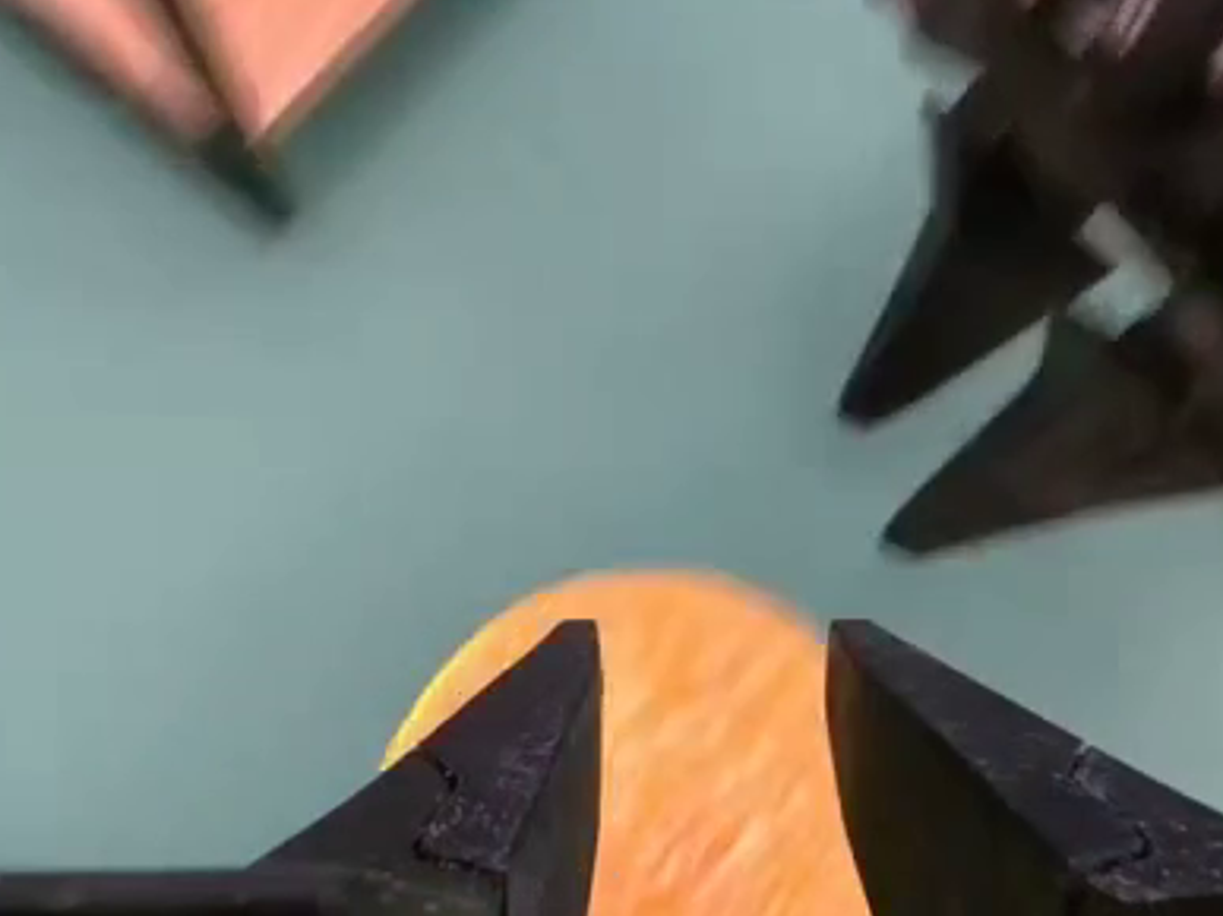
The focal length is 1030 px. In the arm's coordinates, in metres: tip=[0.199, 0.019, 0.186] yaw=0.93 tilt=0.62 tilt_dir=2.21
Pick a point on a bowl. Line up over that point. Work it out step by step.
Bowl: at (662, 813)
Where the gripper would land: (526, 713)
Offset right in the image: about 0.029 m
Offset up in the image: about -0.025 m
Image right, in the arm's axes = (cos(yaw), sin(yaw)) = (cos(0.93), sin(0.93)) = (0.598, 0.802)
Image up, in the arm's axes = (-sin(yaw), cos(yaw)) = (-0.802, 0.598)
Move = offset right * image right + offset up * image up = 0.029 * (0.598, 0.802) + (-0.025) * (-0.802, 0.598) = (0.037, 0.008) m
Goal = tip + move = (0.199, 0.019) + (0.037, 0.008) = (0.236, 0.027) m
Distance to move = sqrt(0.037^2 + 0.008^2) = 0.038 m
Already lined up (within 0.02 m)? 0.038 >= 0.02, so no
